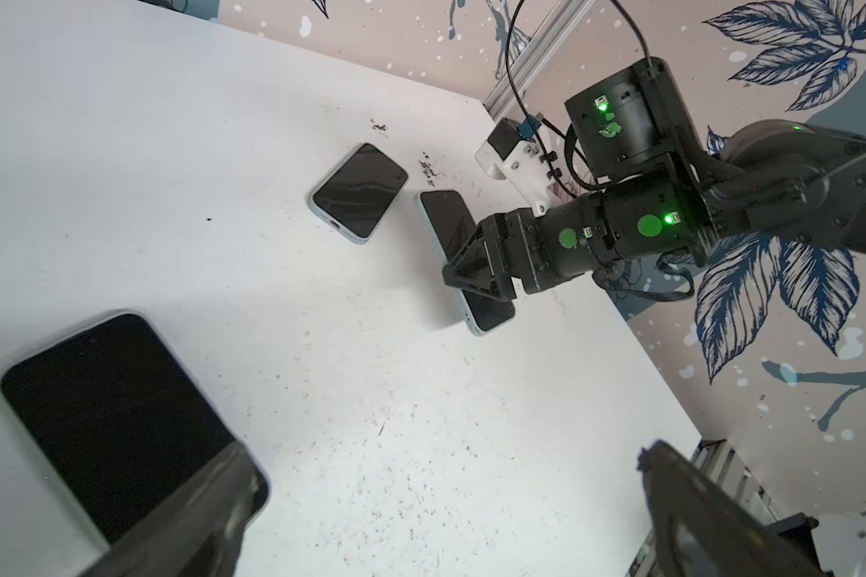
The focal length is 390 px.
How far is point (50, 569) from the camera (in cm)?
18.8
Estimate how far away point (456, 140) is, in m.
0.691
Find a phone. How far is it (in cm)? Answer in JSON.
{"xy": [356, 194], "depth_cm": 45.0}
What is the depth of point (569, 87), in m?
0.789
